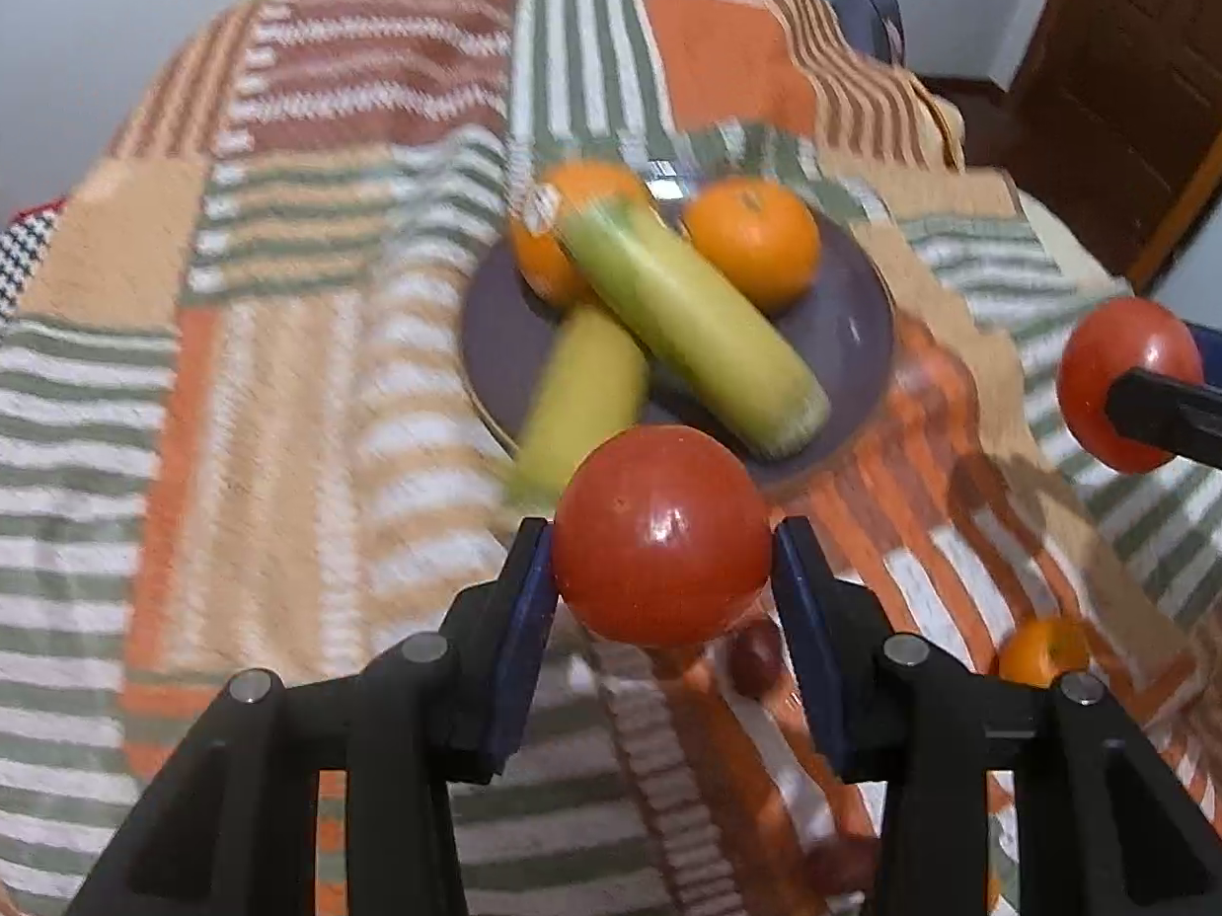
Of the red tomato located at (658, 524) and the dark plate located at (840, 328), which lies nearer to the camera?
red tomato
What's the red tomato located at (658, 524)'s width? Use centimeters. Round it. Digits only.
4
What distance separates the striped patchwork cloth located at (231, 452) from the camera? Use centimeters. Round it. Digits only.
21
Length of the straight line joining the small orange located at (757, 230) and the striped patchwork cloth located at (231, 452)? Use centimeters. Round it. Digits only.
25
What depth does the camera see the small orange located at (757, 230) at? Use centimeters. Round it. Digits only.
25
